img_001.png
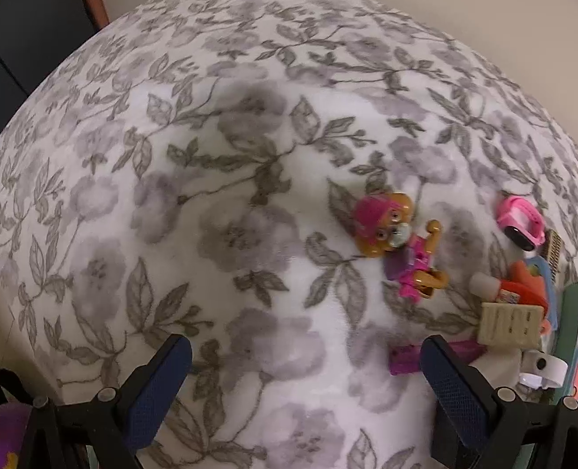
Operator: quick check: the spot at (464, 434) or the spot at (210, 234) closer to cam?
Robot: spot at (464, 434)
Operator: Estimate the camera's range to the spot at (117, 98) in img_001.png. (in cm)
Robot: 24.3
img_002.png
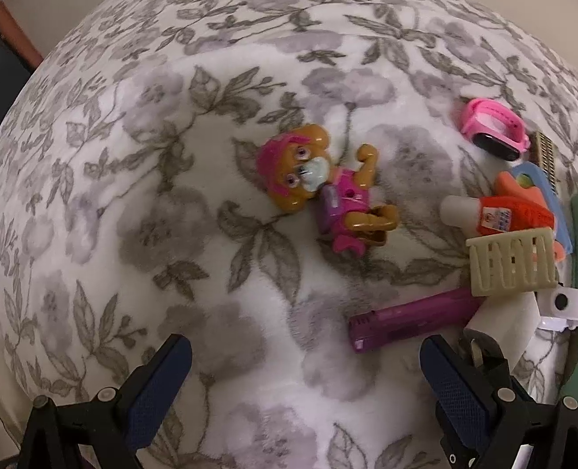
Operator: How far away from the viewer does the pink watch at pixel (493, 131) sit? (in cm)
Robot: 13.9
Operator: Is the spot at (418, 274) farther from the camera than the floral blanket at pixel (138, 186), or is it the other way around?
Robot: floral blanket at pixel (138, 186)
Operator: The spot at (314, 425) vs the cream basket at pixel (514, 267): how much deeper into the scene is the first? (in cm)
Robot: 2.5
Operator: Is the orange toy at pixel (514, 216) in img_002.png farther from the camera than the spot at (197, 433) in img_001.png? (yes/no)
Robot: no
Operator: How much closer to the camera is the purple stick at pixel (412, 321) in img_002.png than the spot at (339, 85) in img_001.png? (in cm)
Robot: 11.7
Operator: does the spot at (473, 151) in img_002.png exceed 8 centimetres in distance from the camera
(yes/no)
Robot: yes
